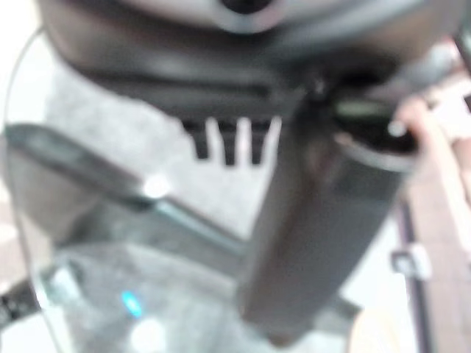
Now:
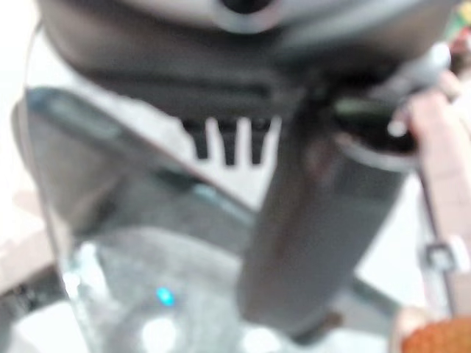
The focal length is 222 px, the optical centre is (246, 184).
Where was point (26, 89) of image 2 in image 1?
[6, 124]
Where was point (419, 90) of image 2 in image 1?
on the gripper
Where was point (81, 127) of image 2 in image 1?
[56, 159]
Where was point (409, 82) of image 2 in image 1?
on the gripper
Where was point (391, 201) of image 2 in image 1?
on the gripper
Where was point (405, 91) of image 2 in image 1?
on the gripper
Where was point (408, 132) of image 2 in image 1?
on the gripper
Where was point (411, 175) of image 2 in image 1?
on the gripper
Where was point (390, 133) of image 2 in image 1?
on the gripper
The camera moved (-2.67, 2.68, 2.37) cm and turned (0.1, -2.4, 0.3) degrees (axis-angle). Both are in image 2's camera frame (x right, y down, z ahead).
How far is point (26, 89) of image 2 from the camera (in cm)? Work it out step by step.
Same point in image 1: (6, 124)
Lens distortion: small
Without the rotation = (6, 124) rotated by (-0.1, 2.4, -0.3) degrees = (25, 128)
Disparity in y = 128 - 89 = 39 px
Pixels from centre = 128 - 184 = -56 px
Depth = (focal length * move down - pixels from centre * move ahead) / disparity = (222 * 2.68 - (-56) * 2.37) / 39 = (594.96 - (-132.72)) / 39 = 727.68 / 39 = 18.7 cm
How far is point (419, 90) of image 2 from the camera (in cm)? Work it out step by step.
Same point in image 1: it moves with the camera, so can't triangulate
Depth ≈ 6.8 cm
